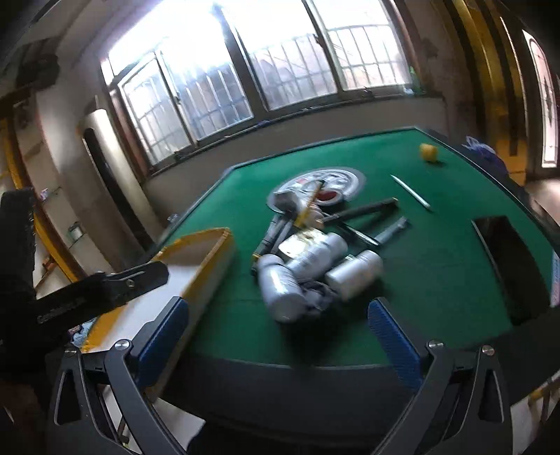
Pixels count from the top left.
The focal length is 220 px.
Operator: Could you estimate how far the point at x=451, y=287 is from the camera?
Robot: 16.2 cm
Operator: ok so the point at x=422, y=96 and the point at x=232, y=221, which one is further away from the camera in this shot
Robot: the point at x=422, y=96
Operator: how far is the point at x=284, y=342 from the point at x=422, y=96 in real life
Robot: 166.1 cm
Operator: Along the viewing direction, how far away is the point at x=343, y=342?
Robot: 17.0 cm
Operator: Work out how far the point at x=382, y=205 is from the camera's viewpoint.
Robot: 30.1 cm
